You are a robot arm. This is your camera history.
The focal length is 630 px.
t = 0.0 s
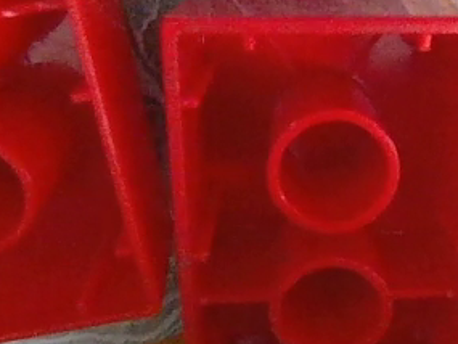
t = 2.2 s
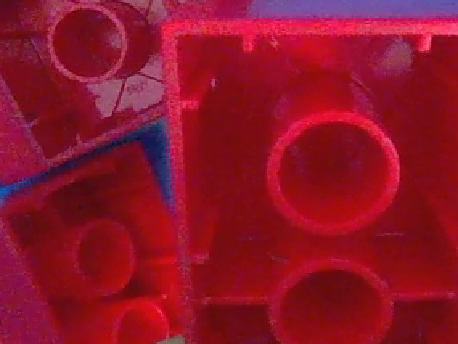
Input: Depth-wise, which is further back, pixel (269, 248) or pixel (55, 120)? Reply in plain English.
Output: Out of pixel (269, 248) and pixel (55, 120), the one further from the camera is pixel (55, 120).
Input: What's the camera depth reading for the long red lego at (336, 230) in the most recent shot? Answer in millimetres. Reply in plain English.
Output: The long red lego at (336, 230) in the most recent shot appears at a camera distance of 63 mm.
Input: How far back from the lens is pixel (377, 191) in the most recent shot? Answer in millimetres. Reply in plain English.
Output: Seen from the camera, pixel (377, 191) in the most recent shot lies at a depth of 63 mm.
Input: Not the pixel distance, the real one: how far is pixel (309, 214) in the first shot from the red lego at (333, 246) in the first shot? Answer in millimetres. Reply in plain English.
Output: Measured in 3D, the distance from pixel (309, 214) in the first shot to the red lego at (333, 246) in the first shot is 5 mm.
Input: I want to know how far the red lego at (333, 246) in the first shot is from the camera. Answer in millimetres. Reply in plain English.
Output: From where the picture was taken, the red lego at (333, 246) in the first shot is about 66 mm away.
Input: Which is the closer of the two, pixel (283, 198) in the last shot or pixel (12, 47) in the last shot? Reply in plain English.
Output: Of pixel (283, 198) in the last shot and pixel (12, 47) in the last shot, the one in front from the camera's view is pixel (283, 198) in the last shot.
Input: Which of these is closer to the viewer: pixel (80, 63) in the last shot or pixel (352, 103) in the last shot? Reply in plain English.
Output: Checking pixel (80, 63) in the last shot against pixel (352, 103) in the last shot, the one with less depth is pixel (352, 103) in the last shot.
